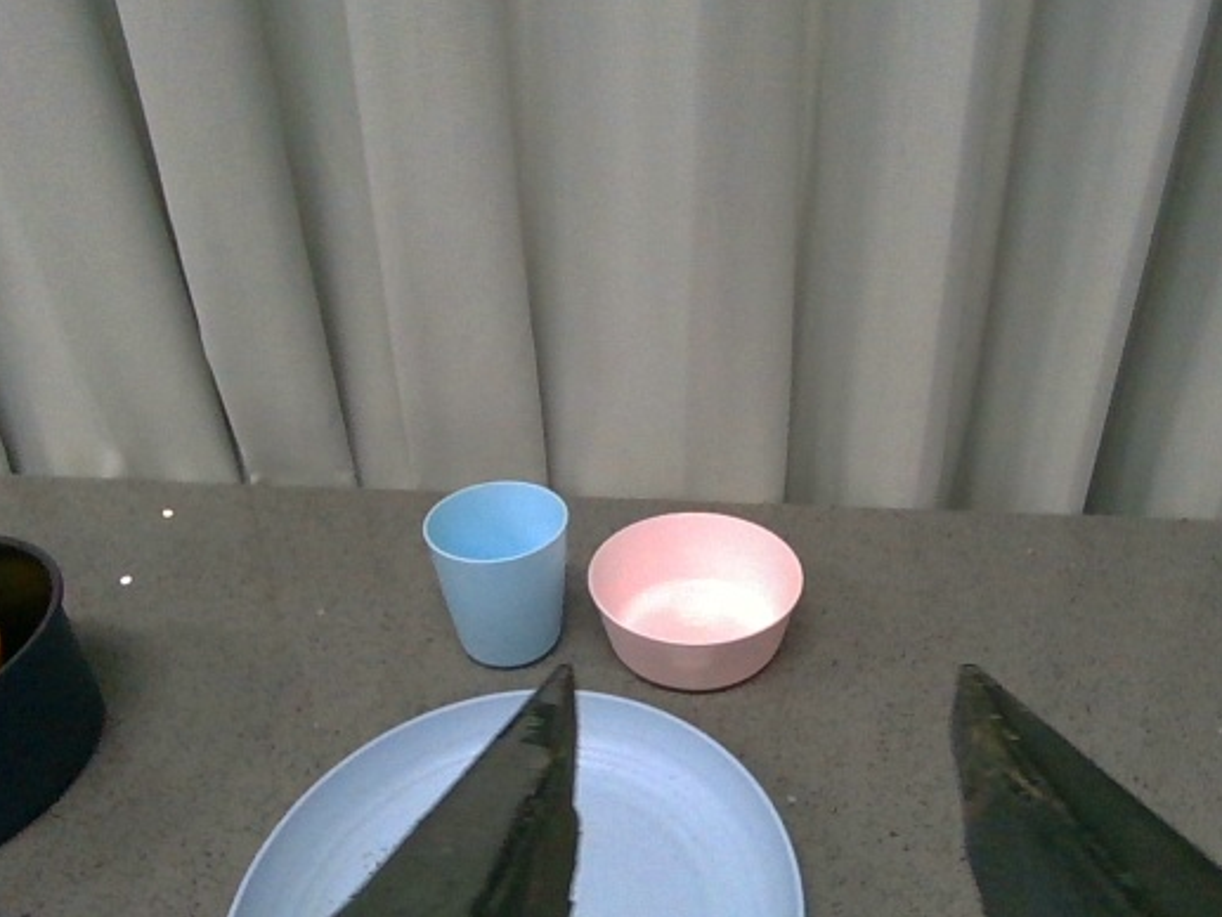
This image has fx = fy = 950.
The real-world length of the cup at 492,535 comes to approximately 10.3 cm.
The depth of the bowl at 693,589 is 58.1 cm.
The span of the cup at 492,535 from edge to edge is 6.6 cm.
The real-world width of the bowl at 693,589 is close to 11.4 cm.
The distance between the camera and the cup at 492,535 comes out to 54.9 cm.
